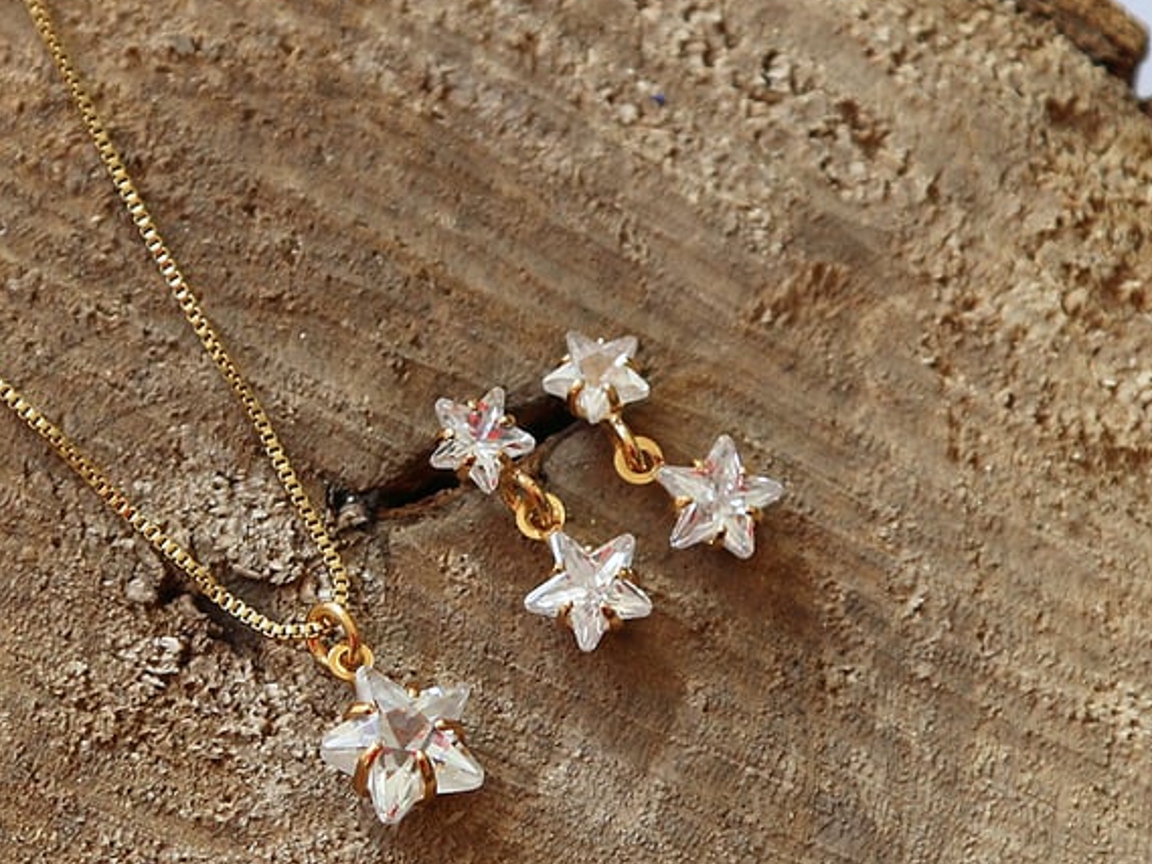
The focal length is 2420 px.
Figure out the length of the earring seen at (x=543, y=519). Answer in a sentence.
=> That's around 1.7 cm.
Depth to the crystal star pendant seen at (x=401, y=745), please. Answer in a sentence.
=> Its depth is about 13.8 cm.
Need depth of the earring seen at (x=543, y=519) from the camera. Answer in a sentence.
=> It's about 14.7 cm away.
